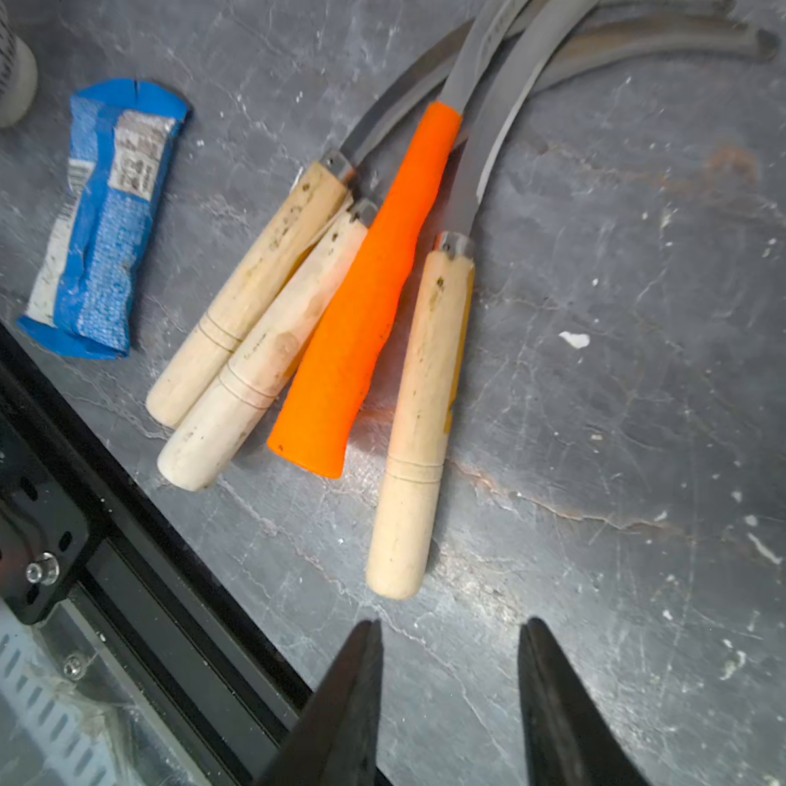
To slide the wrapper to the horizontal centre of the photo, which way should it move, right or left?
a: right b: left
a

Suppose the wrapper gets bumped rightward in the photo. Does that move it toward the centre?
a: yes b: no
a

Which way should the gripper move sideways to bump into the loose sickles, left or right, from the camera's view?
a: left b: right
a

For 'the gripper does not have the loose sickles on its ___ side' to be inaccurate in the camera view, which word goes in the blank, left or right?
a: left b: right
a

